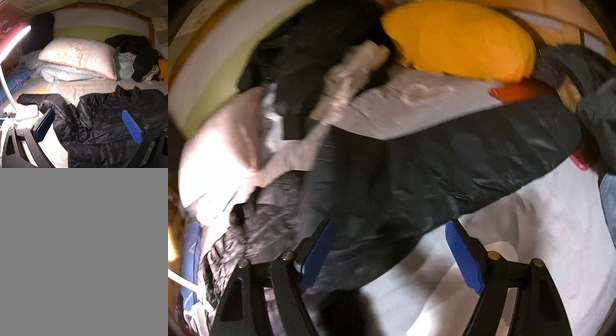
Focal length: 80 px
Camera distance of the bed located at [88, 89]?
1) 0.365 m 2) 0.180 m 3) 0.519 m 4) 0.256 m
3
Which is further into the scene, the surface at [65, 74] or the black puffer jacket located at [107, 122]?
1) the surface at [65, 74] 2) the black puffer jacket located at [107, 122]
1
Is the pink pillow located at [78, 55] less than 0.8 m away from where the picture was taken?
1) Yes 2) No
1
